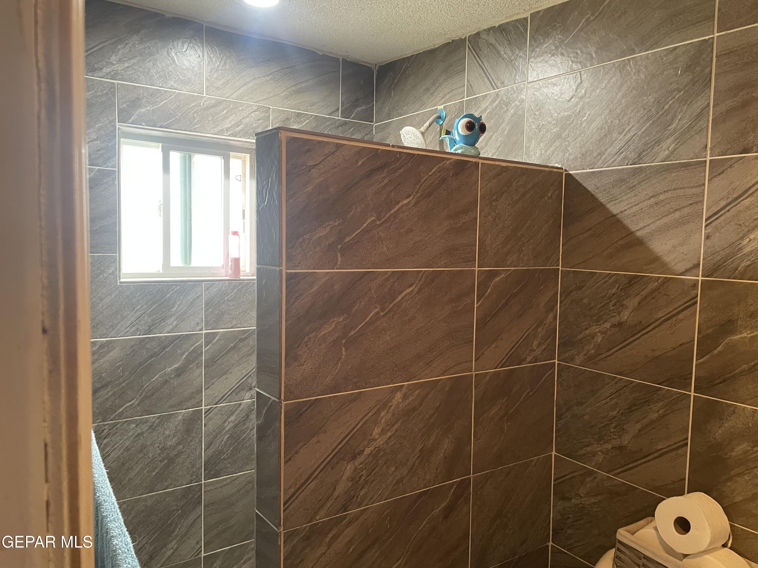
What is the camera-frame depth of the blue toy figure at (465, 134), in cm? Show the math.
Edge pixels: (442, 134), (484, 133)
Physical size across the line of sight ≈ 12.5 cm
Apparent size = √((484 − 442)² + (134 − 133)²) = 42 px
Focal length ≈ 570 px
Distance from the camera = focal length × physical size / apparent size = 570 × 12.5 / 42 = 169.6 cm
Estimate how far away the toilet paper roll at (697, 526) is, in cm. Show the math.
Edge pixels: (655, 523), (729, 523)
Physical size across the line of sight ≈ 17.8 cm
Apparent size = 729 − 655 = 74 px
Distance from the camera = focal length × physical size / apparent size = 570 × 17.8 / 74 = 137.1 cm
